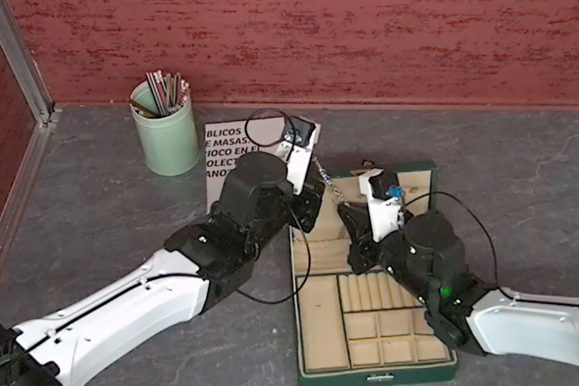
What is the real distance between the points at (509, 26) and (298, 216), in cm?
63.1
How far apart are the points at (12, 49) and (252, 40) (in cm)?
45.7
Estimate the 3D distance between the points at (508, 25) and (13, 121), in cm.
98.8
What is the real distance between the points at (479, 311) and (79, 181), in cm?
78.3
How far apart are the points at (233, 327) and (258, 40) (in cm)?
53.9
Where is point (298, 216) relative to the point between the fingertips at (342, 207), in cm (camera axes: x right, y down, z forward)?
-6.6, 0.1, -13.5
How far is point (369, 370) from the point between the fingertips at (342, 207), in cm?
23.6
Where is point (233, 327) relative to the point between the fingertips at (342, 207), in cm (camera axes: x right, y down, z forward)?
-16.9, 19.3, 4.4
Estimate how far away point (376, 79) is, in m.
1.22
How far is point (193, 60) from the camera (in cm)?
118.0
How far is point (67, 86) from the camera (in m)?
1.23
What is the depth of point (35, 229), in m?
1.04
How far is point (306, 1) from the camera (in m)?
1.07
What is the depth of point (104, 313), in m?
0.50
